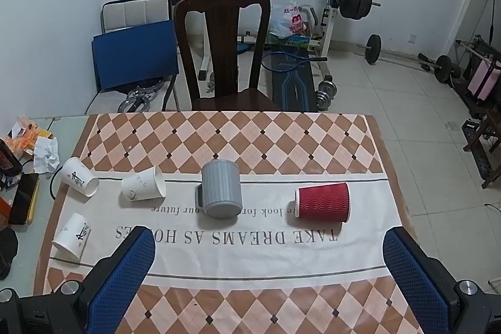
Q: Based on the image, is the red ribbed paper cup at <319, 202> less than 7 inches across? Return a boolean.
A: true
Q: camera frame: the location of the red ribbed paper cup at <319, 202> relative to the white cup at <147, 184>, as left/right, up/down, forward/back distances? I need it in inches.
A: 14.1 inches right, 1.3 inches down and 0.2 inches forward
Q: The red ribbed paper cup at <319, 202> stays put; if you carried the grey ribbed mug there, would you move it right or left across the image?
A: right
